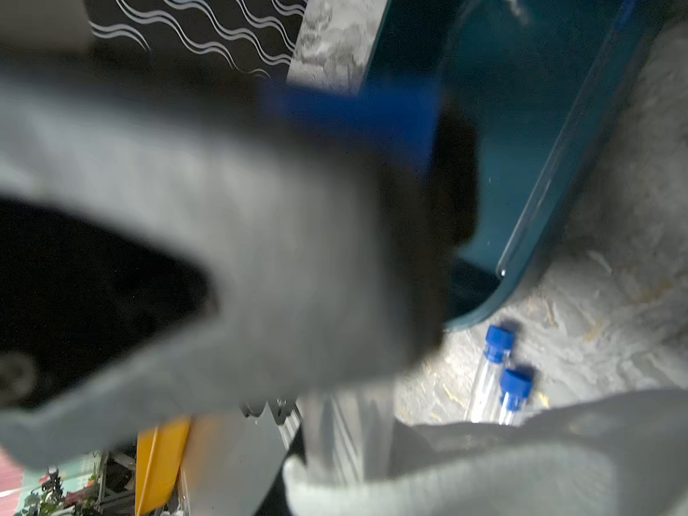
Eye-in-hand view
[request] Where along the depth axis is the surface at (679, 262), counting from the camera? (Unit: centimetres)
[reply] The range from the camera to the surface at (679, 262) is 13.2 centimetres.
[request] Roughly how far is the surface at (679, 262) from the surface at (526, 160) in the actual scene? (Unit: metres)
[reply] Between the surface at (679, 262) and the surface at (526, 160), the distance is 0.089 metres.
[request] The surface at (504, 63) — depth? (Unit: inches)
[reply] The depth of the surface at (504, 63) is 7.9 inches.
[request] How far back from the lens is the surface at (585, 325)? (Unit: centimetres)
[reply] The surface at (585, 325) has a depth from the camera of 15.7 centimetres.
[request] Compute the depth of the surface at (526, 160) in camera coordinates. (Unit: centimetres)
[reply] The estimated depth of the surface at (526, 160) from the camera is 18.5 centimetres.
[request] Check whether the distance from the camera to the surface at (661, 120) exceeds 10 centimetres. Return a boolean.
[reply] true
